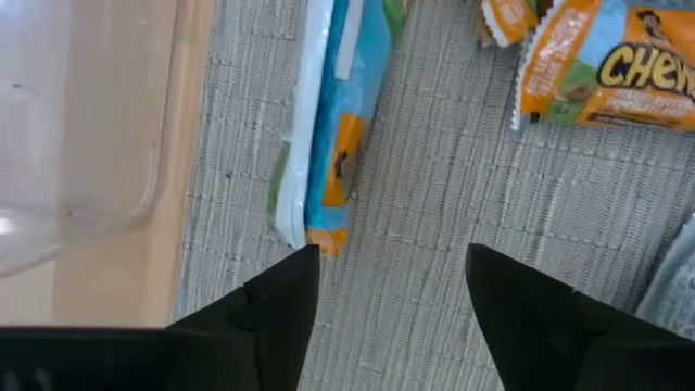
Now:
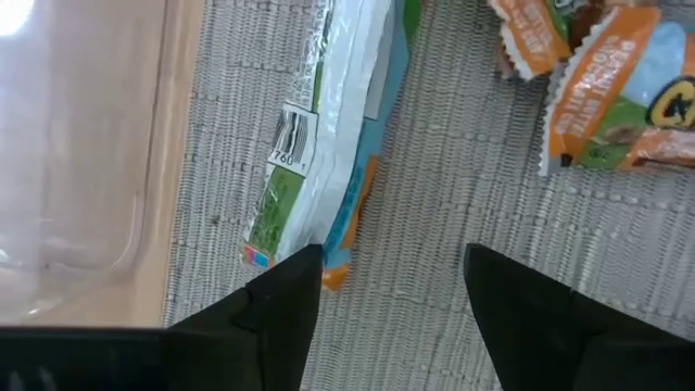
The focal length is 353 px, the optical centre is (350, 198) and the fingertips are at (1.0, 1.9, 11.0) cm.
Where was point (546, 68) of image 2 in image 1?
[519, 37]
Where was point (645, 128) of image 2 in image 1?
[596, 87]
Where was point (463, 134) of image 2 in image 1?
[449, 95]
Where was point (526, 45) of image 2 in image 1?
[503, 17]
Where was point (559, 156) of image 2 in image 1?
[529, 114]
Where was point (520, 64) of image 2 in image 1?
[497, 34]
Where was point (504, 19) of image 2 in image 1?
out of view
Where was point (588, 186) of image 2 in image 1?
[553, 140]
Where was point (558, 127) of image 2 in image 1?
[528, 88]
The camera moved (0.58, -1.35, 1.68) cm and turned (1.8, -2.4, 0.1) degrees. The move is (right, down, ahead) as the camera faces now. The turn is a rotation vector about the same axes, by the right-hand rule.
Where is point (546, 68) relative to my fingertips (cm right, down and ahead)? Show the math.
In image 1: (519, 37)
Lens distortion: small, but the shift is too small to rely on once the turn is undone
Depth by eye ≈ 9.6 cm
Right of the camera = (x − centre x) × depth / focal length = (546 − 350) × 9.6 / 353 = 5.3 cm
Down from the camera = (y − centre y) × depth / focal length = (68 − 198) × 9.6 / 353 = -3.5 cm
From the fingertips = (right, down, depth) − fingertips = (5.3, -3.5, 9.6) − (1.0, 1.9, 11.0) = (4.3, -5.4, -1.4) cm
Between the fingers? no
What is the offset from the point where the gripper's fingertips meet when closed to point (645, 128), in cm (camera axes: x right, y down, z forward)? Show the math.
In image 1: (596, 87)
Lens distortion: small
With the camera's turn undone = (596, 87) rotated by (-1.8, 2.4, -0.1) degrees = (616, 95)
Disparity in y = 95 − 128 = -33 px
Pixels from centre = 95 − 198 = -103 px
Depth = (focal length × move down − pixels from centre × move ahead) / disparity = (353 × (-1.35) − (-103) × 1.68) / (-33) = (-476.55 − (-173.04)) / (-33) = -303.51 / (-33) = 9.2 cm
Right of the camera = (x − centre x) × depth / focal length = (645 − 350) × 9.2 / 353 = 7.7 cm
Down from the camera = (y − centre y) × depth / focal length = (128 − 198) × 9.2 / 353 = -1.8 cm
From the fingertips = (right, down, depth) − fingertips = (7.7, -1.8, 9.2) − (1.0, 1.9, 11.0) = (6.7, -3.7, -1.8) cm
Between the fingers? no
